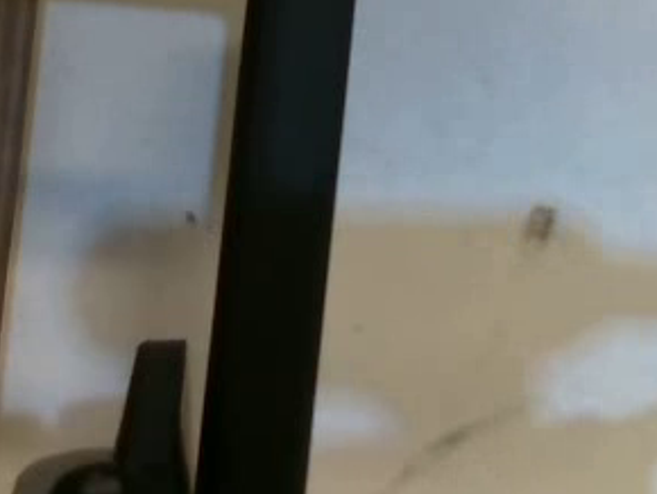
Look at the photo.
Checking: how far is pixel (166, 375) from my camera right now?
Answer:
16.4 cm, roughly.
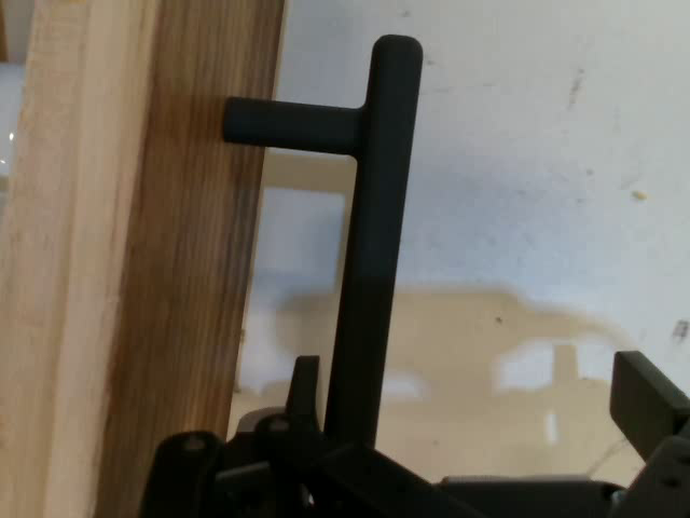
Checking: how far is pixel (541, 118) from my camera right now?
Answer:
24.9 cm, roughly.
